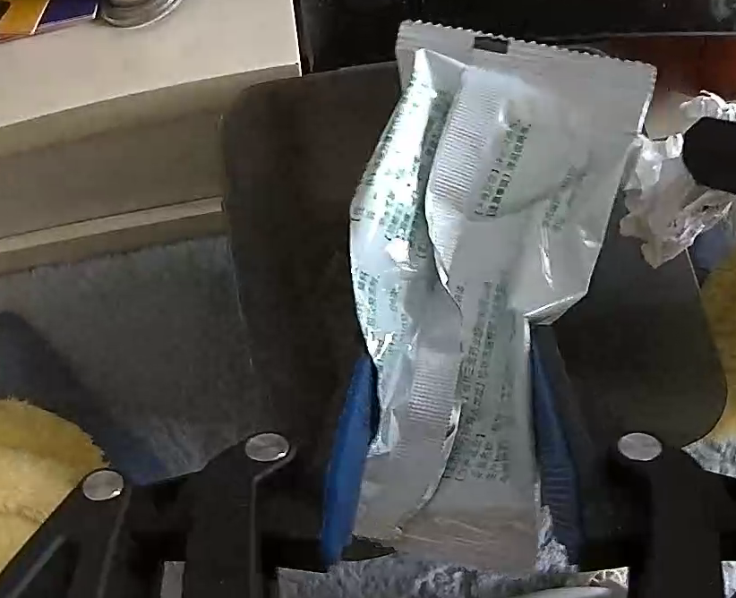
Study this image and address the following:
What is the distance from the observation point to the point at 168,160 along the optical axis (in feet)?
0.973

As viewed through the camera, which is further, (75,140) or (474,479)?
(75,140)

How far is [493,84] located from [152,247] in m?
0.370

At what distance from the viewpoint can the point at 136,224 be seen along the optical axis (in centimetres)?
38.9

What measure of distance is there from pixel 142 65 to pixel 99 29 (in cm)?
3.5

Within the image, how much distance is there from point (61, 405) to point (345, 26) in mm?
374

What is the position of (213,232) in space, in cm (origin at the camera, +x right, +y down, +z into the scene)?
(-12.5, -5.0, 43.0)

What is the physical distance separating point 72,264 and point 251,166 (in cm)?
29.9

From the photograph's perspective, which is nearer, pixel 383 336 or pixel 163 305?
pixel 383 336

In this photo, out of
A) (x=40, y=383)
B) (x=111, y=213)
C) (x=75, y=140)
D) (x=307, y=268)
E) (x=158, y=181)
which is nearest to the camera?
(x=307, y=268)

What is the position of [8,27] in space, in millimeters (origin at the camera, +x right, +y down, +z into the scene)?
(-193, -125, 215)

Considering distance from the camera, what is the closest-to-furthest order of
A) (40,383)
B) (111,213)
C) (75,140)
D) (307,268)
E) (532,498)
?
(532,498) < (307,268) < (75,140) < (111,213) < (40,383)

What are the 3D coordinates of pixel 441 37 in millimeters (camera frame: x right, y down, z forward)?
(18, -69, 133)

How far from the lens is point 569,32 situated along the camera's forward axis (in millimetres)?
254

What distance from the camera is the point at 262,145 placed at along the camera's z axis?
21.5 centimetres

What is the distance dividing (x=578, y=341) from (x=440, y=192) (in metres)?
0.116

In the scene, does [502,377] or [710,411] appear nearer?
[502,377]

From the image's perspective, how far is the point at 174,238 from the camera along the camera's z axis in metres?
0.426

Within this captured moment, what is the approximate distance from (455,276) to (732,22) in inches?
12.18

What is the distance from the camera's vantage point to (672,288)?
217mm

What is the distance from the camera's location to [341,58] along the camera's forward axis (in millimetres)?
243

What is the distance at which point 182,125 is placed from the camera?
25.7cm

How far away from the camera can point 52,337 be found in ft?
1.366
